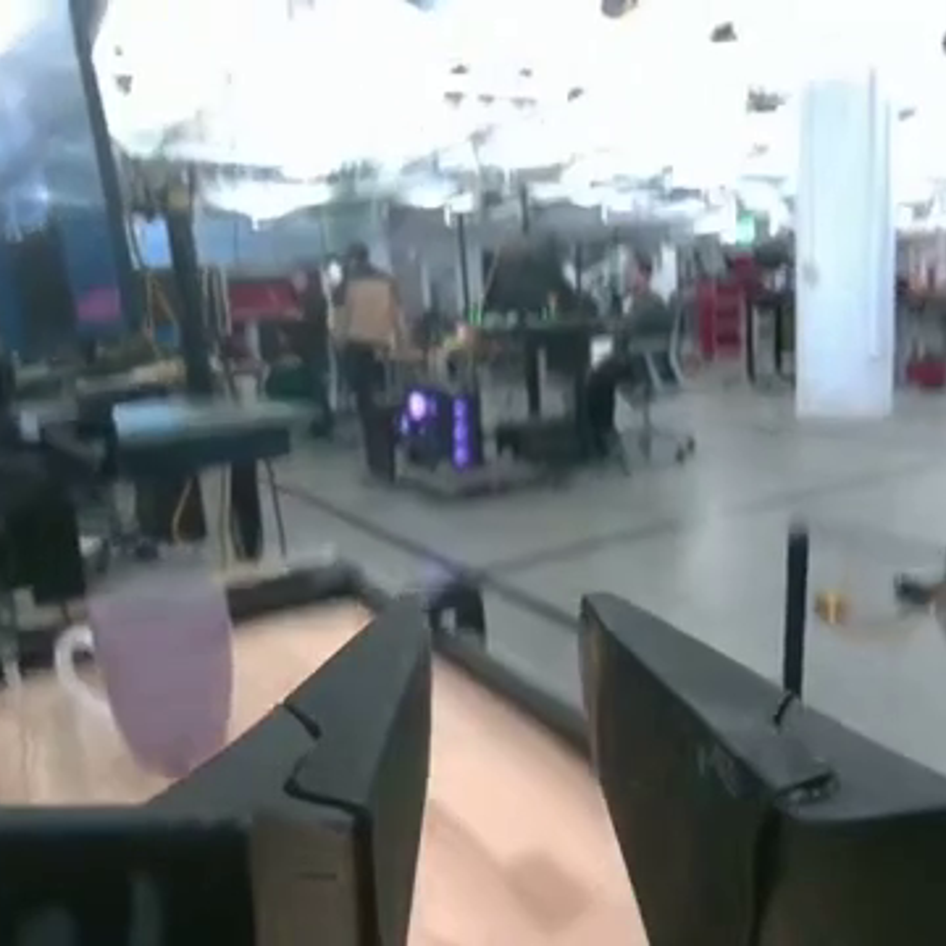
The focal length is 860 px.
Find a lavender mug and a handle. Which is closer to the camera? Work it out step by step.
Lavender mug: at (153, 634), depth ≈ 51.9 cm
Handle: at (72, 687), depth ≈ 66.8 cm
Depths: 51.9 < 66.8
Closer to the camera: lavender mug
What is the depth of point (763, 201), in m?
5.660
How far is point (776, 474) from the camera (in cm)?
480.1
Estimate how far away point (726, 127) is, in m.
5.468
